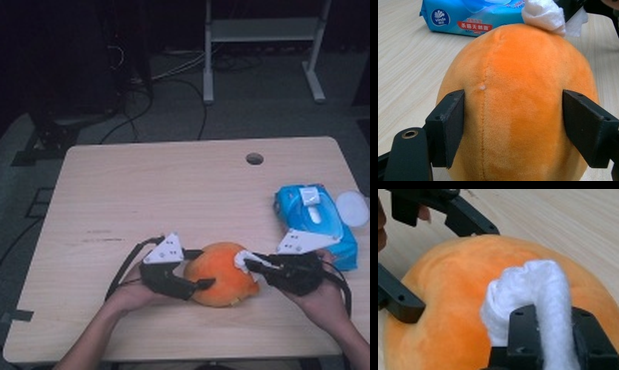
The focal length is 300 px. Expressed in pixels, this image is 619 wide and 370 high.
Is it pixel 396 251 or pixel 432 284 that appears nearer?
pixel 432 284

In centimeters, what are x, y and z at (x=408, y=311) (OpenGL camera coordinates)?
(-4.2, -1.6, -14.4)

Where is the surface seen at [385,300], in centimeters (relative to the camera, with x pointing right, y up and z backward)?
(-5.5, -1.1, -14.9)

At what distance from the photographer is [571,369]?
75mm

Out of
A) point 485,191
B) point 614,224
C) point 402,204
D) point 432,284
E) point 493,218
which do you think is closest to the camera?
point 432,284

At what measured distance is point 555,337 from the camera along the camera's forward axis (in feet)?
0.27

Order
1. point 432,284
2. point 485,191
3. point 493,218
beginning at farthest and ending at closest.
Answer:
point 485,191
point 493,218
point 432,284

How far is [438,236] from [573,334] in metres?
0.27

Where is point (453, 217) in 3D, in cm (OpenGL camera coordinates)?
(-2.8, 3.9, -19.6)

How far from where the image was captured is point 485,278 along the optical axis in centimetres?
12.3

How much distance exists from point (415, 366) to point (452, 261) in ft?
0.16

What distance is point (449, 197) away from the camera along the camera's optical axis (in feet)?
0.62

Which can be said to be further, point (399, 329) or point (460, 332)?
point (399, 329)

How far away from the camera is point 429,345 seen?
0.375 feet

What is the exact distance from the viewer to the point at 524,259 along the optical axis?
0.13 m

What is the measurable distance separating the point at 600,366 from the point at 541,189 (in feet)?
1.12

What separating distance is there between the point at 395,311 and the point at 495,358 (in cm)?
8.5

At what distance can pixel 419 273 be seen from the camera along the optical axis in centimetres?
15.9

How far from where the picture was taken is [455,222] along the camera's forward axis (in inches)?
7.82

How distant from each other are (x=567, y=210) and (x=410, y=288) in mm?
238

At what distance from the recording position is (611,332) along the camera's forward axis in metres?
0.12

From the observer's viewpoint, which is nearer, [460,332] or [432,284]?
[460,332]
